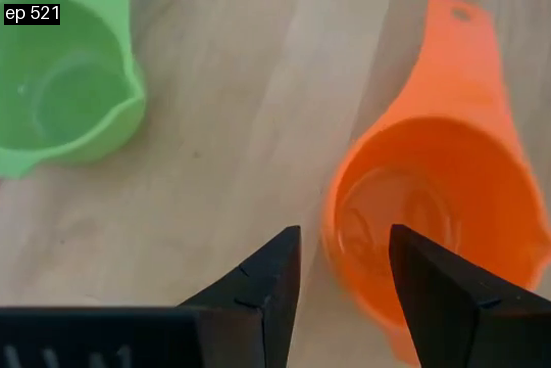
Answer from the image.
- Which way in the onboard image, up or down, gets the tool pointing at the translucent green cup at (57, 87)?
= up
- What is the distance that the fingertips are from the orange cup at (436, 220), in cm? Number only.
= 6.0
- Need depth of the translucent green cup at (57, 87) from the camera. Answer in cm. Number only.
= 14.4
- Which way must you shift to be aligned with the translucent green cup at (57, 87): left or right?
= left
